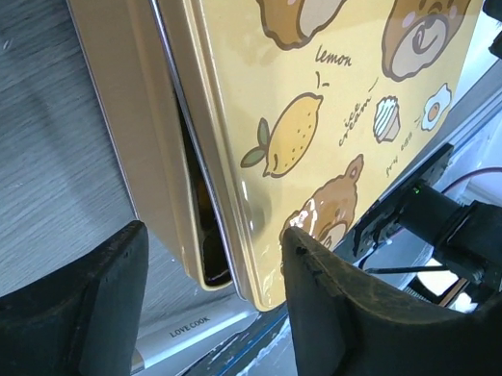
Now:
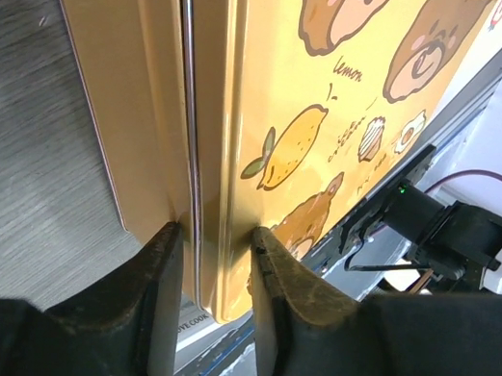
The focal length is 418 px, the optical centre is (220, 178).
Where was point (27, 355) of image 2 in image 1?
on the gripper
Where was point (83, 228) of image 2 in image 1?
[69, 234]
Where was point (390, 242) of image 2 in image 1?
[411, 244]
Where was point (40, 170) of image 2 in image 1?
[20, 181]
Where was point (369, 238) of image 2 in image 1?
[387, 240]
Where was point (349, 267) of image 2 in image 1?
[366, 270]
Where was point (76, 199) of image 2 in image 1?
[59, 207]
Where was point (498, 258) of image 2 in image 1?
out of view
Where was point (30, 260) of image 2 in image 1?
[19, 264]
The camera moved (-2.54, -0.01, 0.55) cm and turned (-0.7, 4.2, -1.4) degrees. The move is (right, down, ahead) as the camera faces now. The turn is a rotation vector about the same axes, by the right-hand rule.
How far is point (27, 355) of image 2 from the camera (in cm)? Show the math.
In image 1: it moves with the camera, so can't triangulate
Depth ≈ 3.5 cm
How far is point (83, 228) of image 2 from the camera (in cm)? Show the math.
In image 1: (69, 234)
Lens distortion: small
With the camera's turn undone = (69, 234) rotated by (0.7, -4.2, 1.4) degrees = (32, 226)
Disparity in x = 32 - 83 = -51 px
Pixels from centre = 32 - 220 = -188 px
Depth = (focal length * move right - pixels from centre * move ahead) / disparity = (418 * (-2.54) - (-188) * 0.55) / (-51) = (-1061.72 - (-103.4)) / (-51) = -958.32 / (-51) = 18.8 cm
